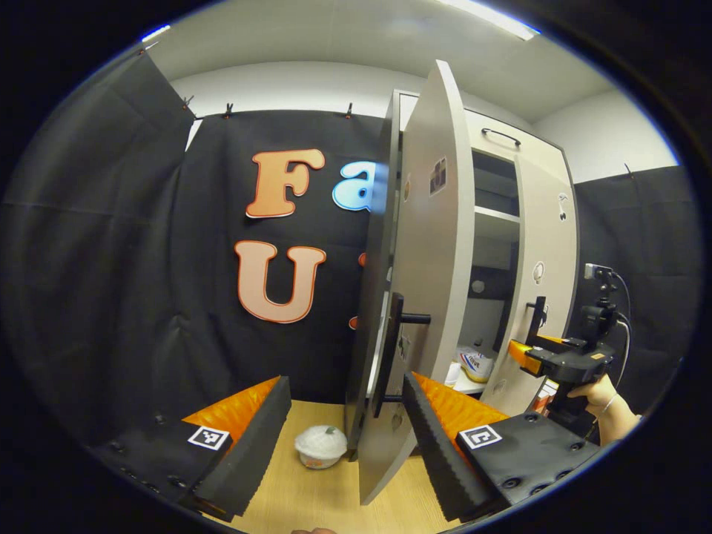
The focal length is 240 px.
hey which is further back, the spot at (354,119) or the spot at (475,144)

The more distant is the spot at (354,119).

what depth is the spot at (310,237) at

81.1 cm, roughly.

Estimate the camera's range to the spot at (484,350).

77.2 cm, roughly.

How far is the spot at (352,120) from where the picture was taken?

82.5 cm from the camera.

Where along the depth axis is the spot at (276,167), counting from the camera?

I'd estimate 78.7 cm.

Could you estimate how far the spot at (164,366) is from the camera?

The camera is 57.6 cm from the spot at (164,366).

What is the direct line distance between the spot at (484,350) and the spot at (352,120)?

Looks like 118.5 cm.

